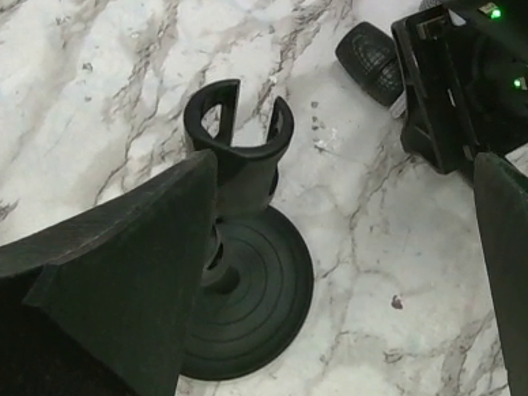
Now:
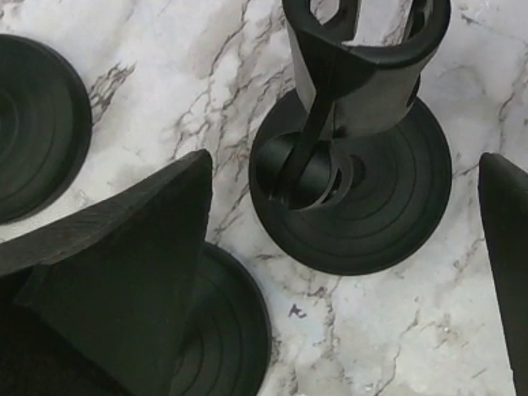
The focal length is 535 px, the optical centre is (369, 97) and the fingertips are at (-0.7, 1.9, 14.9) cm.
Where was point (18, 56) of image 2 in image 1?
out of view
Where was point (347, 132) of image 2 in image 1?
[225, 218]
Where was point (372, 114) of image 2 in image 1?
[243, 201]
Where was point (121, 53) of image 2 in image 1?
[4, 192]
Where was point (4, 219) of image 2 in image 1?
out of view
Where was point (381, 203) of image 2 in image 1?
[254, 305]
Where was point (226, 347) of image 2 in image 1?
out of view
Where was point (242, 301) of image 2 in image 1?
out of view
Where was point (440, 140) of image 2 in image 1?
[301, 247]
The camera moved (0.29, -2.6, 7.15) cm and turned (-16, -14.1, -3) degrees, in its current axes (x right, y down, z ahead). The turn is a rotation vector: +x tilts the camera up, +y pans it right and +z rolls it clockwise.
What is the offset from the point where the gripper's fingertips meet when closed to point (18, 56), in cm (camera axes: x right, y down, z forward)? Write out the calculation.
Match in image 1: out of view, so can't triangulate
Estimated depth ≈ 30.0 cm
Right of the camera ≈ -19.9 cm
Down from the camera ≈ -2.4 cm
From the fingertips = (right, down, depth) - fingertips = (-19.9, -2.4, 30.0) - (-0.7, 1.9, 14.9) = (-19.2, -4.3, 15.1) cm
Between the fingers? no
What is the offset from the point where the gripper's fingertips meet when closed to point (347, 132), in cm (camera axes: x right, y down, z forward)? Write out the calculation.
Match in image 1: (225, 218)
Lens distortion: small
With the camera's turn undone = (225, 218) rotated by (16, 14.1, 3) degrees = (360, 61)
Shift in y = 61 - 132 = -71 px
Pixels from centre = 61 - 97 = -36 px
Depth = (focal length · move down - pixels from centre · move ahead) / shift = (535 · (-2.6) - (-36) · 7.15) / (-71) = (-1391 - (-257.4)) / (-71) = -1133.6 / (-71) = 16.0 cm
Right of the camera = (x - centre x) · depth / focal length = (347 - 369) · 16.0 / 535 = -0.7 cm
Down from the camera = (y - centre y) · depth / focal length = (132 - 97) · 16.0 / 535 = 1.0 cm
From the fingertips = (right, down, depth) - fingertips = (-0.7, 1.0, 16.0) - (-0.7, 1.9, 14.9) = (0.0, -0.9, 1.1) cm
Between the fingers? maybe
